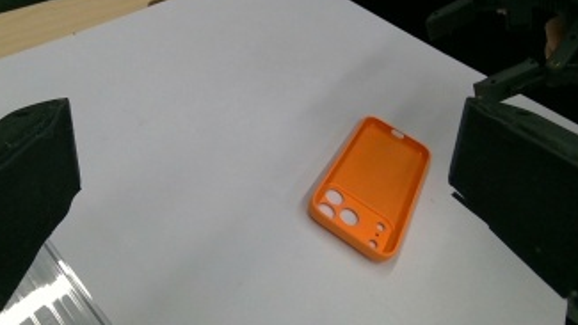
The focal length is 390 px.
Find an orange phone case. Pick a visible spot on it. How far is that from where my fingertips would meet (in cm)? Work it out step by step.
Where the fingertips would meet: pixel (274, 134), depth ~ 11.2 cm
Orange phone case: pixel (361, 205), depth ~ 33.0 cm
Ahead = object depth - fingertip depth = 33.0 - 11.2 = 21.8 cm
Right of the fingertips ~ 9.6 cm
Down from the fingertips ~ 7.4 cm
Total distance = sqrt(ahead**2 + right**2 + down**2) = sqrt(21.8**2 + 9.6**2 + 7.4**2) = 24.9 cm
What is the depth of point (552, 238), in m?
0.067
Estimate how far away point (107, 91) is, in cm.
36.1
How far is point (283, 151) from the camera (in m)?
0.357
